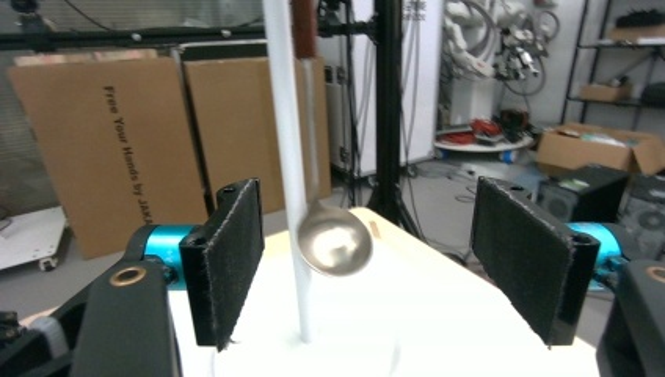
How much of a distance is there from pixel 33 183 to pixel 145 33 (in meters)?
1.882

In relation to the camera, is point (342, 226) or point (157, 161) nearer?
point (342, 226)

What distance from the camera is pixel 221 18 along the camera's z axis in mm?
2453

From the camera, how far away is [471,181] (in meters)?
2.415

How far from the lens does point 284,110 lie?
0.278 metres

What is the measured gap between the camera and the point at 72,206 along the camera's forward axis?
1.655m

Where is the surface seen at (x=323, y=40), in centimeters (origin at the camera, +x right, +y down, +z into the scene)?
(-5.6, -96.0, 219.7)

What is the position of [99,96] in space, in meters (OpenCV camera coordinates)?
(-1.072, -0.423, 1.552)

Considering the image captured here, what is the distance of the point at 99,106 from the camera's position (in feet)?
5.135

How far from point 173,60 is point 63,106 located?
515 mm

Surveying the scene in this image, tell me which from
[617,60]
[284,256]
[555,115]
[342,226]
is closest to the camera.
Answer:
[342,226]

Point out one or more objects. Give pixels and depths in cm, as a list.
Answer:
- ladle bowl (334, 241): 29.7 cm

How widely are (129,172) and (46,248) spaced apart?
595 millimetres

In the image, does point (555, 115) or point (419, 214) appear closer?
point (419, 214)

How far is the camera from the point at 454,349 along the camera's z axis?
0.364 metres

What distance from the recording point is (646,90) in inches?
89.64

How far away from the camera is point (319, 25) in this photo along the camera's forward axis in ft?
3.977

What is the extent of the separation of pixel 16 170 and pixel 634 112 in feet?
13.965
